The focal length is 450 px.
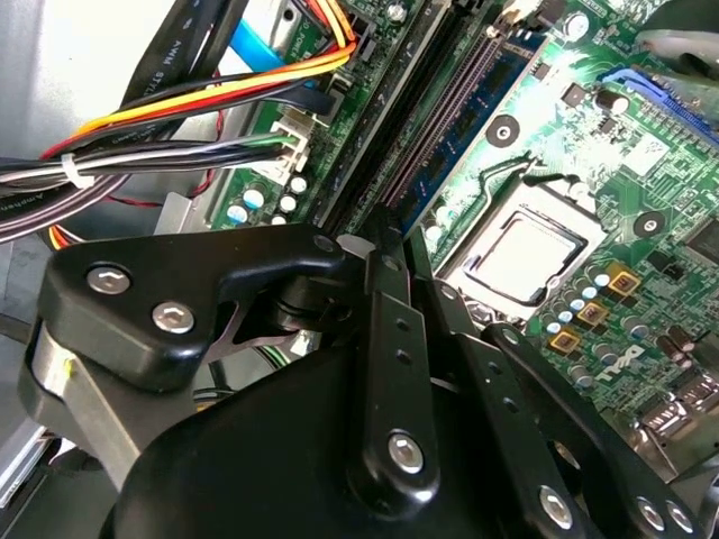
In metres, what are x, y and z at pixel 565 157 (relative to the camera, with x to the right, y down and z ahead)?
(0.077, -0.040, 0.165)

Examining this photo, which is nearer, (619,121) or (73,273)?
(73,273)

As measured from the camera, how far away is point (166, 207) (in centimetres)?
18.5

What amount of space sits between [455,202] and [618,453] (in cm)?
10.5

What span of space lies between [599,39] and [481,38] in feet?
0.13

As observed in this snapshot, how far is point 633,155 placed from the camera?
16.4 centimetres

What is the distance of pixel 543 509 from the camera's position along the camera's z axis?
0.214 ft

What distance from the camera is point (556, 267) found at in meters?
0.18

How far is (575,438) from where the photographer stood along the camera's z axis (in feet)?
0.32

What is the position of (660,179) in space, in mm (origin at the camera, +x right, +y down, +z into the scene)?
(115, -33, 168)

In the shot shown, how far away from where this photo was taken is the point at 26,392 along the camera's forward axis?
79 millimetres

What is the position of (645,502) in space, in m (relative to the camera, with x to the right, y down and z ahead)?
(0.054, 0.044, 0.082)

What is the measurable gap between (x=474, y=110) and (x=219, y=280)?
0.339 feet

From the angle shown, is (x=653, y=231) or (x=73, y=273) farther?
(x=653, y=231)

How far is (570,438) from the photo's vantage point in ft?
0.32

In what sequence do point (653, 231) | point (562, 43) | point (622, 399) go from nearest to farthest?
point (562, 43)
point (653, 231)
point (622, 399)

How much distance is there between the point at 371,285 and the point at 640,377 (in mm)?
182

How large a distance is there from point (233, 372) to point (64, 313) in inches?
6.97

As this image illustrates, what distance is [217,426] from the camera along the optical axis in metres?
0.06

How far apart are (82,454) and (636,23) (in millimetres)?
254

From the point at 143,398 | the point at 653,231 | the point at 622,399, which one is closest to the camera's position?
the point at 143,398

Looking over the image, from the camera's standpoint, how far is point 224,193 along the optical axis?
178 mm

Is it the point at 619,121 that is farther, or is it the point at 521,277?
the point at 521,277
